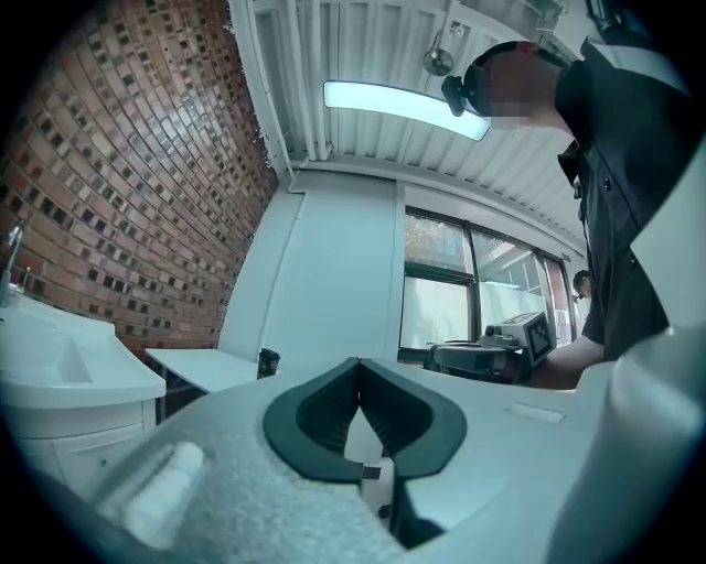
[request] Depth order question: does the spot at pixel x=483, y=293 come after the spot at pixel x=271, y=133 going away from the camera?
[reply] Yes
